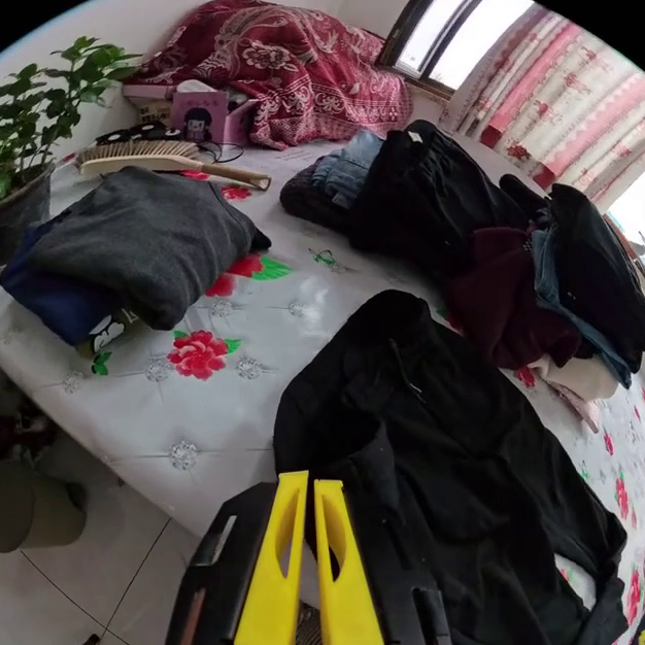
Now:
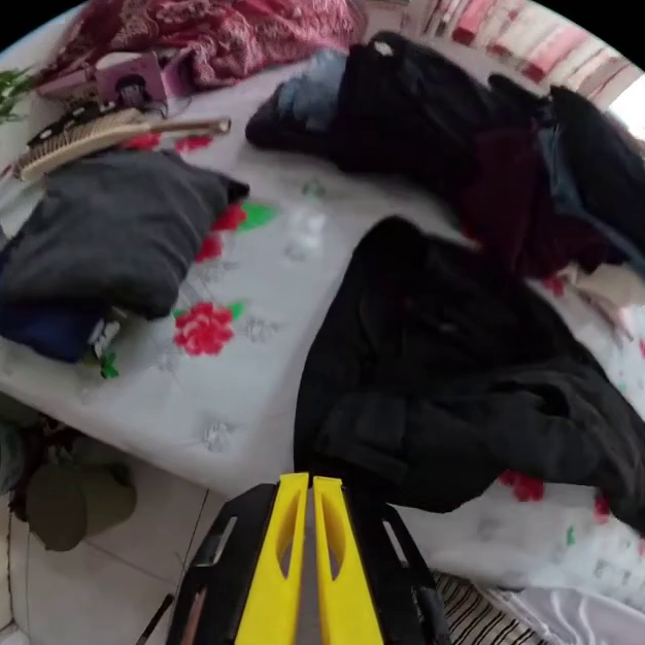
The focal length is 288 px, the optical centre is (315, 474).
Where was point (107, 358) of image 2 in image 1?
[102, 355]
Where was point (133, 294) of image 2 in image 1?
[147, 296]
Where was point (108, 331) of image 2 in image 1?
[112, 329]
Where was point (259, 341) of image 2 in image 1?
[246, 377]
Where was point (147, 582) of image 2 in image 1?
[75, 616]
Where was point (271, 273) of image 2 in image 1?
[271, 322]
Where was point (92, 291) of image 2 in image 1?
[112, 281]
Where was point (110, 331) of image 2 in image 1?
[114, 330]
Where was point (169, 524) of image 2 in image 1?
[112, 561]
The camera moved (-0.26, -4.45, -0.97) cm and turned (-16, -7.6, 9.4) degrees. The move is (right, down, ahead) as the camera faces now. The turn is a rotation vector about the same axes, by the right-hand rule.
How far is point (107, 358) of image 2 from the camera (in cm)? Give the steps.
In image 1: (102, 355)
Lens distortion: too large to triangulate
Depth ≈ 30.2 cm
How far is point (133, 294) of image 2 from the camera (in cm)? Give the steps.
In image 1: (147, 296)
Lens distortion: too large to triangulate
Depth ≈ 21.4 cm
